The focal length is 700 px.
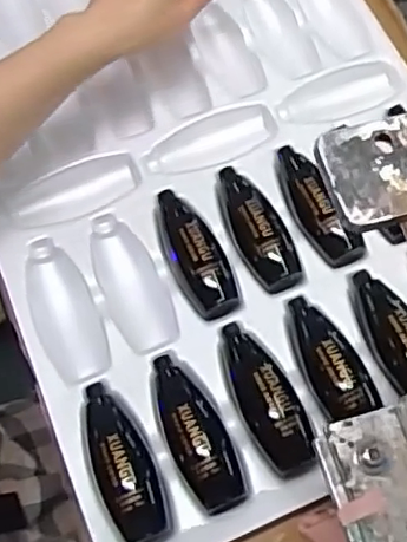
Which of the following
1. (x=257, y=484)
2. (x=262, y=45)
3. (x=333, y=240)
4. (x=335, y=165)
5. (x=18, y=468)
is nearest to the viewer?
(x=335, y=165)

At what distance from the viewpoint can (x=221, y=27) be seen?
618 mm

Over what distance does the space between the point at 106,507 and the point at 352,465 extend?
176 mm

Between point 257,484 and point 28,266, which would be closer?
point 257,484

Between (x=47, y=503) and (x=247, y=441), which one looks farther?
(x=47, y=503)

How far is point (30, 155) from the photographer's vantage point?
552mm

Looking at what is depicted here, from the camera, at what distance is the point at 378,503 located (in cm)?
32.1

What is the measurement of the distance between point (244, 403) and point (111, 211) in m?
0.173

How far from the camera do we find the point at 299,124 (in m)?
0.566

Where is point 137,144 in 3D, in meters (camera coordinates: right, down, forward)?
(-0.053, -0.101, 0.556)

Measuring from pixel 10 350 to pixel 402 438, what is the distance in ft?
3.980

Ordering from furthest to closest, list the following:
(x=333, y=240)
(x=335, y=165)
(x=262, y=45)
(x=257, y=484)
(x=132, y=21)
(x=262, y=45) > (x=333, y=240) > (x=132, y=21) > (x=257, y=484) > (x=335, y=165)

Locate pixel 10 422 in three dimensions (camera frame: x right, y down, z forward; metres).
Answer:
(-0.198, 0.153, 0.725)

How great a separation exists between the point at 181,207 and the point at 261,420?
0.549ft

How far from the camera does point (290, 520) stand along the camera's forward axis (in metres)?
0.451

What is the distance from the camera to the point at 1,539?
60.8 centimetres

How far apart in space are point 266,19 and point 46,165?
9.30 inches

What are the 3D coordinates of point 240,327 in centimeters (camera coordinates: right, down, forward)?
(2.5, 3.9, 48.9)

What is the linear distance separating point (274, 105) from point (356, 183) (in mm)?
394

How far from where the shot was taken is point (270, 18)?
2.012 feet

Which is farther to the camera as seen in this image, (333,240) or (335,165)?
(333,240)

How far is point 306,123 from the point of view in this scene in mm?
565

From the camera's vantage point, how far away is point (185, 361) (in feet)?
1.596
